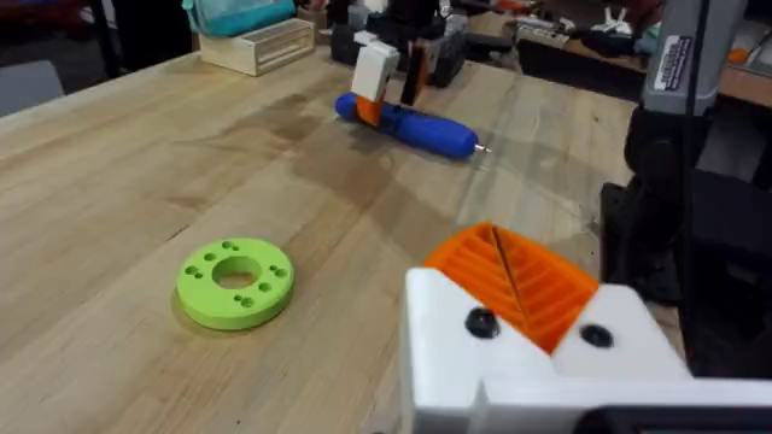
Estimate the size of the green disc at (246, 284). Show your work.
Actual span ~ 8.7 cm
Endpoints: (176, 284), (292, 284)
Span in the image = 292 - 176 = 116 px
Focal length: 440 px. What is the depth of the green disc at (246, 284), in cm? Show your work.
Distance = focal length * actual span / span in the image = 440 * 8.7 / 116 = 33.0 cm
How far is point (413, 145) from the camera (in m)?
0.604
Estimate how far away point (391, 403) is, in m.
0.304
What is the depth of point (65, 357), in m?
0.299
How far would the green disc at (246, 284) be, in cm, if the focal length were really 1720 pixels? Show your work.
Distance = focal length * actual span / span in the image = 1720 * 8.7 / 116 = 129.0 cm
